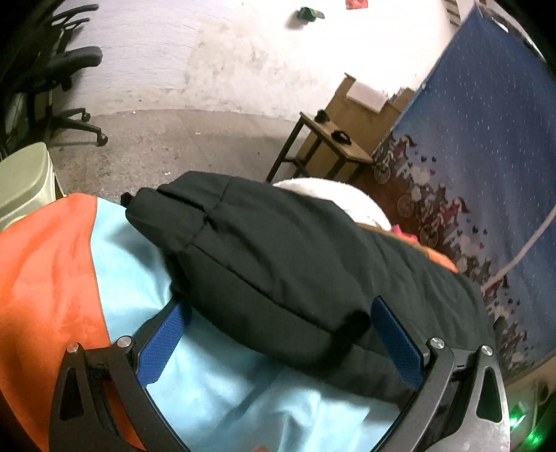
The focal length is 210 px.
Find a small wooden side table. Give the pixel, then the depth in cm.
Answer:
(333, 144), 77.5 cm

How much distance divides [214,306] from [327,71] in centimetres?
211.5

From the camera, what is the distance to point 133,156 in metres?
0.876

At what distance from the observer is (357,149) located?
86.9cm

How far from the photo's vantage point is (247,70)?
1268 millimetres

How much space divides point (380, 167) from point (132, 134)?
1.399 metres

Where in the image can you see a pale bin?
(24, 177)

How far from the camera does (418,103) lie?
651 mm

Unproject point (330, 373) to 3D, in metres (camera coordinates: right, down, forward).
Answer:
(0.028, 0.077, 0.098)

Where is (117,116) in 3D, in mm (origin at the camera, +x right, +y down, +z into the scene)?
(-1142, -830, 999)

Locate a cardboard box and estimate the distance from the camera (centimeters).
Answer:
[361, 108], 95.6 centimeters

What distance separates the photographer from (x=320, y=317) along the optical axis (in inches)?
4.26

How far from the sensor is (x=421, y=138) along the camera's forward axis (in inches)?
27.34

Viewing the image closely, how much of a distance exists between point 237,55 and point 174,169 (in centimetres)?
102.3

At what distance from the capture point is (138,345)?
0.062 m

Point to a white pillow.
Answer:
[334,195]

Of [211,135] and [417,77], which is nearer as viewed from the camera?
[211,135]

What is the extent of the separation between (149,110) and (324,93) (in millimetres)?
1591

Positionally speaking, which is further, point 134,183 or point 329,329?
point 134,183

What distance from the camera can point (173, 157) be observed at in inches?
39.24
